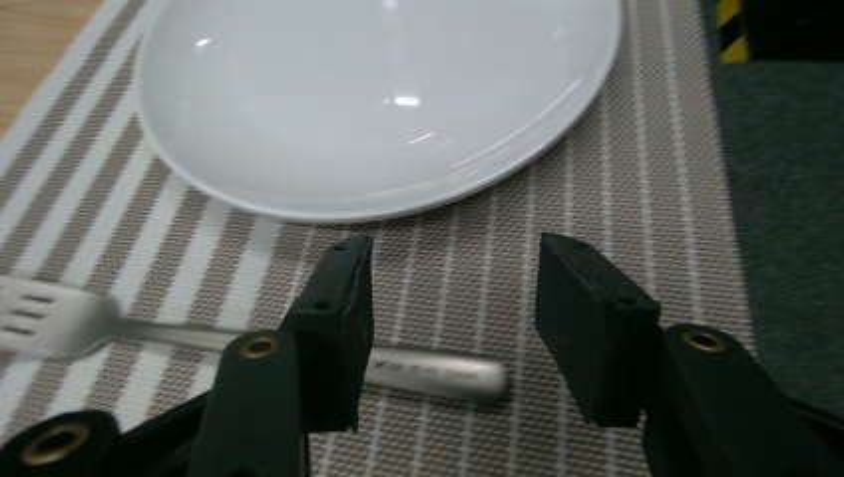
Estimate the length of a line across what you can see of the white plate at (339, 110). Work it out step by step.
True span ≈ 16.8 cm
Edges: (140, 111), (582, 111)
Span in pixels = 582 - 140 = 442 px
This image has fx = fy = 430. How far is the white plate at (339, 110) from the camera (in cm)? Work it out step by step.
Distance = focal length * true span / span in pixels = 430 * 16.8 / 442 = 16.3 cm
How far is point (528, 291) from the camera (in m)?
0.140
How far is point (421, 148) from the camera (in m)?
0.168
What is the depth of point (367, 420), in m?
0.127
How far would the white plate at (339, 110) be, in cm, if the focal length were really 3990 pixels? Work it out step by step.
Distance = focal length * true span / span in pixels = 3990 * 16.8 / 442 = 151.7 cm
